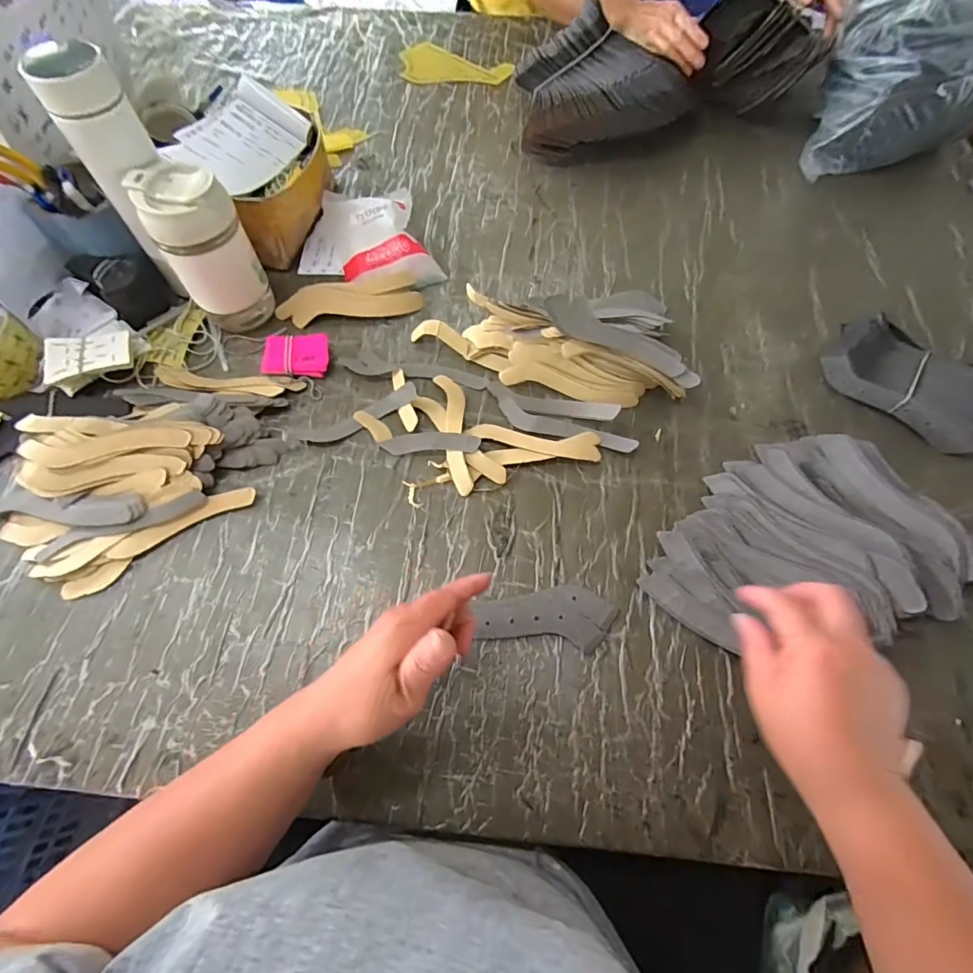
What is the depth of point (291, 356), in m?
0.536
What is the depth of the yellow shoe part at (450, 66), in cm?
81.8
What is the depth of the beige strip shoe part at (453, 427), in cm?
50.9
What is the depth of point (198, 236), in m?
0.483
